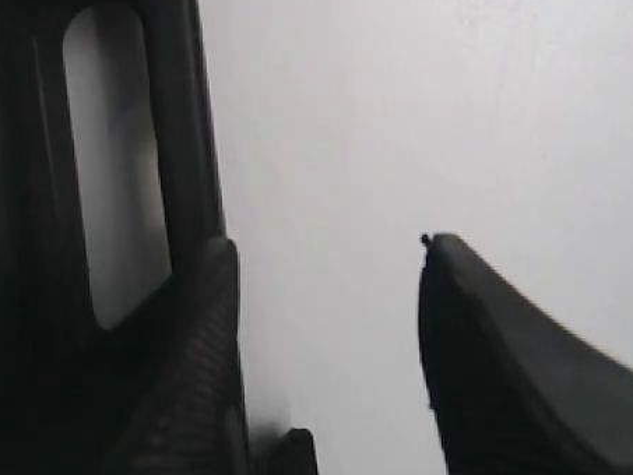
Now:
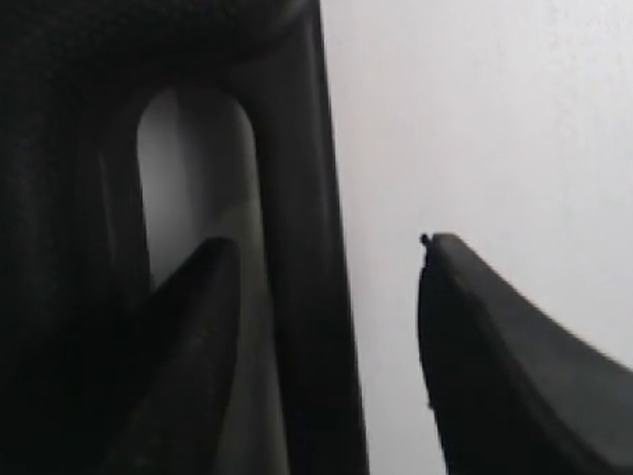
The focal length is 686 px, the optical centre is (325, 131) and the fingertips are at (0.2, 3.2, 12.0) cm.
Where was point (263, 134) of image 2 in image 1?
[149, 30]
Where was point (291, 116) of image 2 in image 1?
[168, 13]
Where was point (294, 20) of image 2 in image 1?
out of view
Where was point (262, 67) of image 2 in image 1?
out of view
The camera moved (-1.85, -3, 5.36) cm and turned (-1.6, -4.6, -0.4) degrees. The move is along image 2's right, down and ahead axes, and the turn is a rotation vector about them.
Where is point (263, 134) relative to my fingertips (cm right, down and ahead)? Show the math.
Same point in image 1: (149, 30)
Lens distortion: small
With the camera's turn undone = (149, 30) rotated by (1.6, 4.6, 0.4) degrees = (207, 11)
Parallax in y = 11 − 134 = -123 px
Pixels from centre = 11 − 131 = -120 px
Depth = (focal length × move down − pixels from centre × move ahead) ÷ parallax = (686 × (-3) − (-120) × 5.36) ÷ (-123) = (-2058 − (-643.2)) ÷ (-123) = -1414.8 ÷ (-123) = 11.5 cm
Right of the camera = (x − centre x) × depth ÷ focal length = (263 − 325) × 11.5 ÷ 686 = -1.0 cm
Down from the camera = (y − centre y) × depth ÷ focal length = (134 − 131) × 11.5 ÷ 686 = 0.1 cm
From the fingertips = (right, down, depth) − fingertips = (-1.0, 0.1, 11.5) − (0.2, 3.2, 12.0) = (-1.2, -3.1, -0.5) cm
Is that point where the fingertips would close? no
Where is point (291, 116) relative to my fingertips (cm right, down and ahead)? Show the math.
Same point in image 1: (168, 13)
Lens distortion: small
With the camera's turn undone = (168, 13) rotated by (1.6, 4.6, 0.4) degrees = (225, -6)
Parallax in y = -6 − 116 = -122 px
Pixels from centre = -6 − 131 = -137 px
Depth = (focal length × move down − pixels from centre × move ahead) ÷ parallax = (686 × (-3) − (-137) × 5.36) ÷ (-122) = (-2058 − (-734.32)) ÷ (-122) = -1323.68 ÷ (-122) = 10.8 cm
Right of the camera = (x − centre x) × depth ÷ focal length = (291 − 325) × 10.8 ÷ 686 = -0.5 cm
Down from the camera = (y − centre y) × depth ÷ focal length = (116 − 131) × 10.8 ÷ 686 = -0.2 cm
From the fingertips = (right, down, depth) − fingertips = (-0.5, -0.2, 10.8) − (0.2, 3.2, 12.0) = (-0.7, -3.4, -1.2) cm
Is that point where the fingertips would close? no
